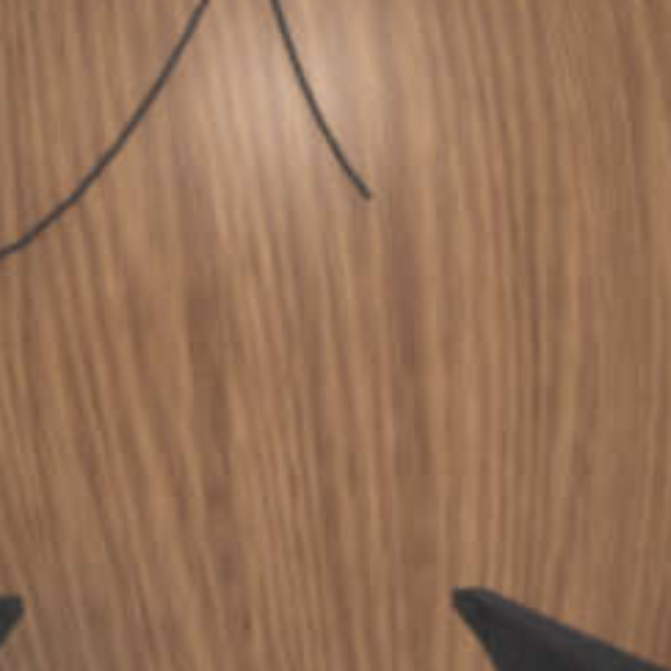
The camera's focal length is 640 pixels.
For this image, determine the depth of point (586, 244). Report lengths in inches.
=> 13.0in
Depth-wise, which is further back, point (75, 23) or point (285, 639)?
=> Point (285, 639)
How far is point (263, 523) from where the picture was taken? Report lengths in inches.
=> 11.5in
Estimate how far point (28, 299) lies from point (75, 23) in the physical scene. Report lengths in inches.
=> 4.9in
Who's farther from the camera here, point (606, 617) or point (526, 122)?
=> Point (606, 617)
is point (28, 299) closer than 20in to the camera
=> Yes
Give an estimate of the distance between point (263, 523) and point (586, 244). Report lengths in inches.
=> 8.7in
